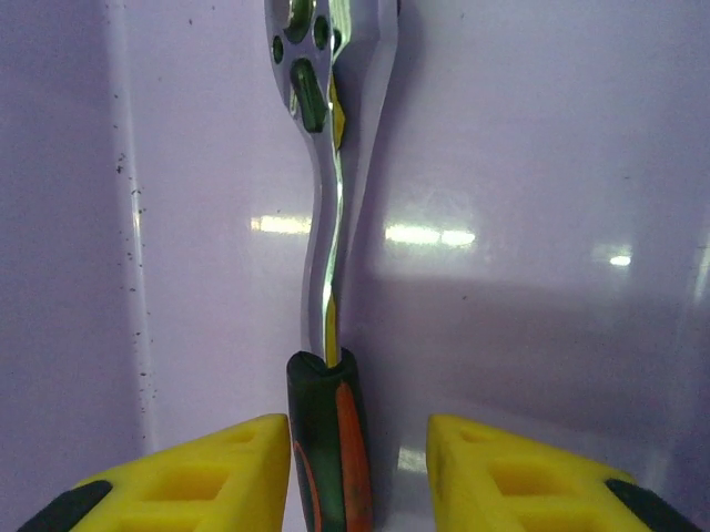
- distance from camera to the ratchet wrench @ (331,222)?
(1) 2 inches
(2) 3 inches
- 2
